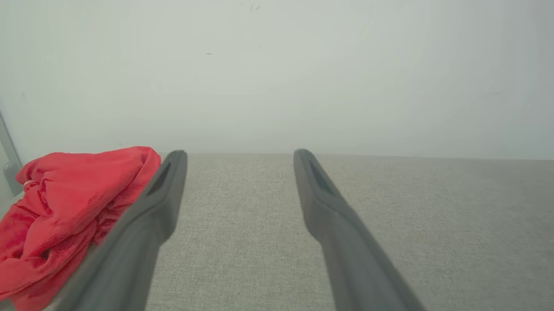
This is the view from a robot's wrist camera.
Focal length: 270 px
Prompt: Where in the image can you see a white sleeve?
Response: not in this picture

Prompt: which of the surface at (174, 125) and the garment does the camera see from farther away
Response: surface at (174, 125)

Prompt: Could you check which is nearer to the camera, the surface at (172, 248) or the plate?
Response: not in view

